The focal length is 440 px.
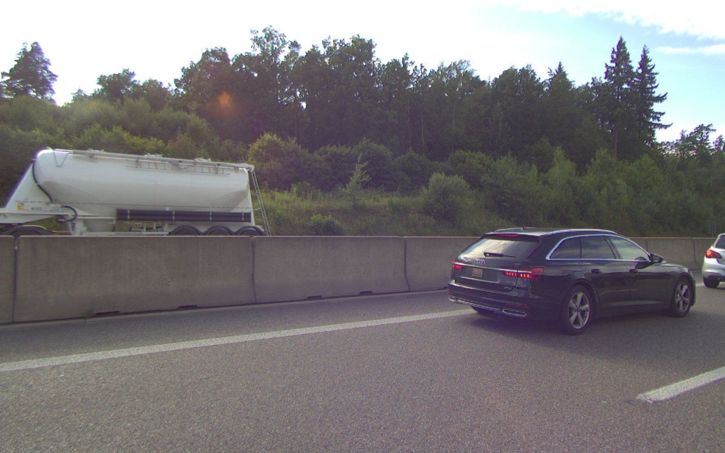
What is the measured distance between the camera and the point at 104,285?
6.68 m

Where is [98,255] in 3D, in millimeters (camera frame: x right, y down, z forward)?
(-4046, 432, 6626)

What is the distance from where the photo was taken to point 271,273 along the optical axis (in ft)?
26.9

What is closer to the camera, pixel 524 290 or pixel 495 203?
pixel 524 290

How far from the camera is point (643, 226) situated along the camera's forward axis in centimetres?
5670

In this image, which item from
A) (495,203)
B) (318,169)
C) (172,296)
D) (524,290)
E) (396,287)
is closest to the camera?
(524,290)

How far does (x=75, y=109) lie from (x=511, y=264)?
5502 cm

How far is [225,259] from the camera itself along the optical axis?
770cm

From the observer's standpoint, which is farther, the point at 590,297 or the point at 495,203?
the point at 495,203

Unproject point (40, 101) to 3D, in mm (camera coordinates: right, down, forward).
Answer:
(-39228, -14613, 52219)

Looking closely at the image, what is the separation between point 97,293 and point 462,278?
552 centimetres

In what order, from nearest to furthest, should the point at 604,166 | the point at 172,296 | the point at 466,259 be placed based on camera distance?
the point at 466,259
the point at 172,296
the point at 604,166

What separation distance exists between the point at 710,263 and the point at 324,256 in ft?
33.0

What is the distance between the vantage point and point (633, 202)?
59.2 metres

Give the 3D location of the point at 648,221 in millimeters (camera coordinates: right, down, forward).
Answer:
(38481, -693, 60920)

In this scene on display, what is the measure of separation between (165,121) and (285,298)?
5359cm

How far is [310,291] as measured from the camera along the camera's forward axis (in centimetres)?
846

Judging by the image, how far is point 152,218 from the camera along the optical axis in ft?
55.5

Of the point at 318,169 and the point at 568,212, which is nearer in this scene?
the point at 318,169

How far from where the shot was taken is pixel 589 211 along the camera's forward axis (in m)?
52.6

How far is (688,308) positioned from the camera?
326 inches

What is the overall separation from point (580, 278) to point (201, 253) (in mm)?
5991

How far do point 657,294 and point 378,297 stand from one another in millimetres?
4787
